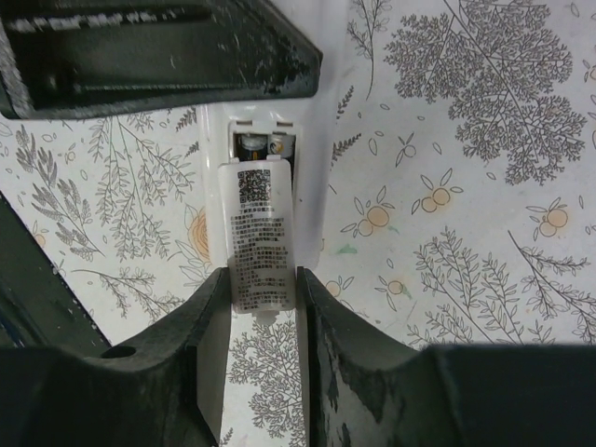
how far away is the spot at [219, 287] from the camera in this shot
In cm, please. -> 11.9 centimeters
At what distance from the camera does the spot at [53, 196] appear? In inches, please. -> 10.7 inches
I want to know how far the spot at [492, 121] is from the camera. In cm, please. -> 23.1 centimeters
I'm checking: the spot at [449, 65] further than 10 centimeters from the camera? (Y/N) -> Y
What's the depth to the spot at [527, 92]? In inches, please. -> 9.0 inches
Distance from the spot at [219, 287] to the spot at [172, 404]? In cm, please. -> 6.6 centimeters
